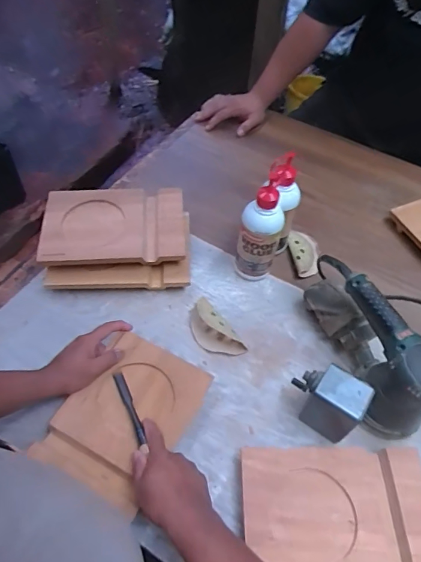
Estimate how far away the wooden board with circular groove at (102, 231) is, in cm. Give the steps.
Edges: (40, 229), (184, 226)
Real size ~ 25.9 cm
Size in pixels = sqrt((184 - 40)**2 + (229 - 226)**2) = 144 px
Focal length ~ 430 px
Distance from the camera = focal length * real size / size in pixels = 430 * 25.9 / 144 = 77.3 cm
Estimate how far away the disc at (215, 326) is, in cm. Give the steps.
Edges: (197, 299), (245, 353)
Real size ~ 12.0 cm
Size in pixels = sqrt((245 - 197)**2 + (353 - 299)**2) = 72 px
Distance from the camera = focal length * real size / size in pixels = 430 * 12.0 / 72 = 71.7 cm
